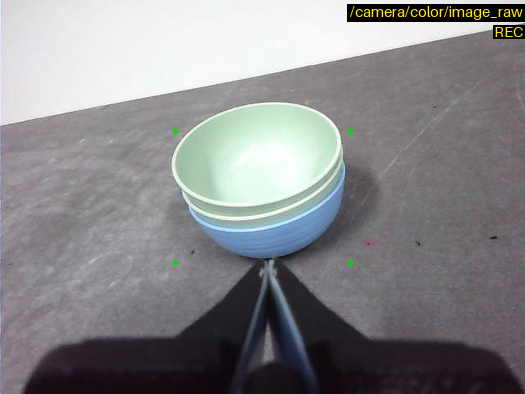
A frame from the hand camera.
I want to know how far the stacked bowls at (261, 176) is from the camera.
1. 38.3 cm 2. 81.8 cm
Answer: 1
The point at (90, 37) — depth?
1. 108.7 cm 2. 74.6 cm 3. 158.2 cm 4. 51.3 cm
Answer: 2
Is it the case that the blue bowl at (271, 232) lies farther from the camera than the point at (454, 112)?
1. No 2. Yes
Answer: 1
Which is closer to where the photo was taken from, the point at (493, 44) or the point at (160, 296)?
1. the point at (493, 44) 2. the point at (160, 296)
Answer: 2
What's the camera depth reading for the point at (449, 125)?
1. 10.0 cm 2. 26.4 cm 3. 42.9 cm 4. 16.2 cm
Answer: 3
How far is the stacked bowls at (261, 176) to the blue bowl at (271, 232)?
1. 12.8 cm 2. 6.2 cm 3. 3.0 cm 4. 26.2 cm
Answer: 1
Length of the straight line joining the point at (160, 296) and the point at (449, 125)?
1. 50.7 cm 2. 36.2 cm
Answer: 2
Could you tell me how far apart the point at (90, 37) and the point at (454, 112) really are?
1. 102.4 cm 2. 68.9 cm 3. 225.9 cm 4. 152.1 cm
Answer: 2
